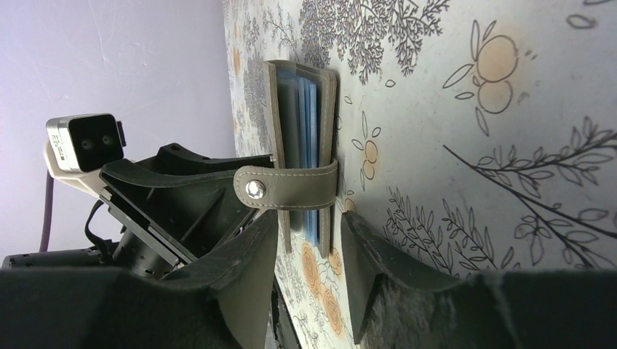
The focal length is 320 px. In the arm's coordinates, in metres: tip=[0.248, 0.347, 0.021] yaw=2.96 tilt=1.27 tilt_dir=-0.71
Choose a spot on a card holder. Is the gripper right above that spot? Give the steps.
Card holder: pixel (286, 189)
Going straight down, the gripper lands at: (346, 210)
Gap right in the picture ≈ -0.008 m
Gap up in the picture ≈ 0.013 m
Picture right, in the arm's axes = (cos(yaw), sin(yaw)) = (cos(2.96), sin(2.96)) = (-0.984, 0.181)
Picture up, in the arm's axes = (-sin(yaw), cos(yaw)) = (-0.181, -0.984)
Move = gap right · picture right + gap up · picture up = -0.008 · (-0.984, 0.181) + 0.013 · (-0.181, -0.984) = (0.006, -0.014) m
New position = tip + move = (0.248, 0.347) + (0.006, -0.014) = (0.254, 0.333) m
Distance to move = √(0.006² + (-0.014)²) = 0.015 m
Lined up (within 0.02 m)? 0.015 < 0.02, so yes
